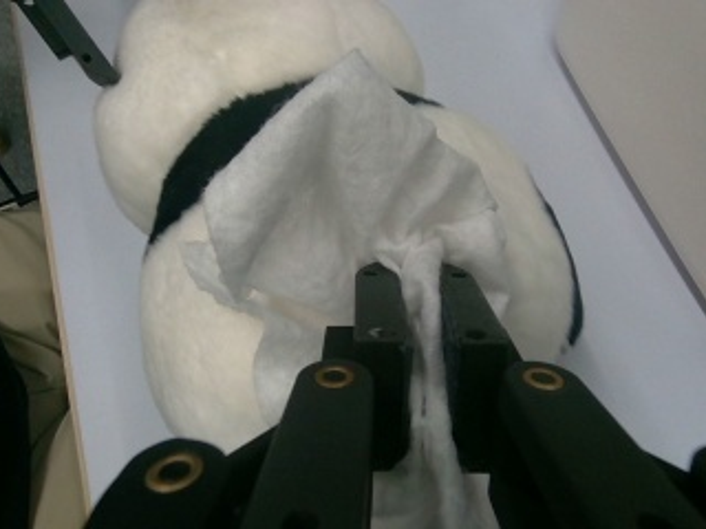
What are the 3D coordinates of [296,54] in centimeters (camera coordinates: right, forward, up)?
(-1.8, 15.5, 6.8)

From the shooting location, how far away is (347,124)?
0.100 metres

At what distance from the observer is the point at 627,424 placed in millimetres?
212

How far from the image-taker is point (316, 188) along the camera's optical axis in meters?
0.106

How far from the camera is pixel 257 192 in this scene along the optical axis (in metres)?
0.095

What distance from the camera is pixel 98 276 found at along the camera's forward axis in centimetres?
25.6

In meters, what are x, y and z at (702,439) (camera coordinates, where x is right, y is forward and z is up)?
(0.155, 0.208, -0.078)

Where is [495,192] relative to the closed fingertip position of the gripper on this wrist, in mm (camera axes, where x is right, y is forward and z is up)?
(29, 23, 27)

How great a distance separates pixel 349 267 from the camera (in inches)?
4.44

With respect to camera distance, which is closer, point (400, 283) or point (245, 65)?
point (400, 283)

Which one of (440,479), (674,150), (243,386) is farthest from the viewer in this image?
(674,150)

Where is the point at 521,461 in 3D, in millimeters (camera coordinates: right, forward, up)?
(23, 64, -27)

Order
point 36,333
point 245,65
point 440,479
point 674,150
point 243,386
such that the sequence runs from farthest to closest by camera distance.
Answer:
point 36,333 > point 674,150 > point 245,65 > point 243,386 > point 440,479

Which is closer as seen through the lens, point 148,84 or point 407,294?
point 407,294

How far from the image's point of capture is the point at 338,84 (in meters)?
0.096

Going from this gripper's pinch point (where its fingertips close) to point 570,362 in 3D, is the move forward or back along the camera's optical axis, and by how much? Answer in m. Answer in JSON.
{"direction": "forward", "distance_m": 0.112}

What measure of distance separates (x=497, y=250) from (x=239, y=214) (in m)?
0.059

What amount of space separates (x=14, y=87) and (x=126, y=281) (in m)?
1.290

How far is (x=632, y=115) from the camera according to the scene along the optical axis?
24.8cm

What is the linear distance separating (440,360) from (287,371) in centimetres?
3.0

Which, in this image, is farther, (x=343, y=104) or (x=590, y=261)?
(x=590, y=261)

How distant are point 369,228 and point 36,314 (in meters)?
0.356

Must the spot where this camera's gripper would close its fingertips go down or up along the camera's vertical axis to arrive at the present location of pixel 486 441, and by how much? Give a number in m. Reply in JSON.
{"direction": "down", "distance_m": 0.023}

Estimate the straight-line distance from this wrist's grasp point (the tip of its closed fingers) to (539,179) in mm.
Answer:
187

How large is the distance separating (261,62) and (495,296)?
4.10 inches

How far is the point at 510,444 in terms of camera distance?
0.068 metres
